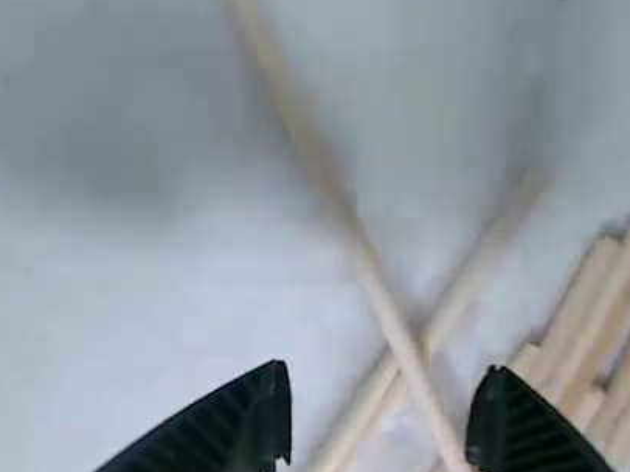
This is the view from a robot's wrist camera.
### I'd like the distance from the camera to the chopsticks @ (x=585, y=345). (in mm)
~173 mm

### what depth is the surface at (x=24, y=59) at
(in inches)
~5.4 in

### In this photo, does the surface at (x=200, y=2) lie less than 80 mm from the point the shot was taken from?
no

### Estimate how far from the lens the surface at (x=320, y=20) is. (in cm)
~14.7 cm

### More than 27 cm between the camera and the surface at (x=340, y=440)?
no

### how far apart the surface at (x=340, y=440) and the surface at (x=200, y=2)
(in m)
~0.103 m

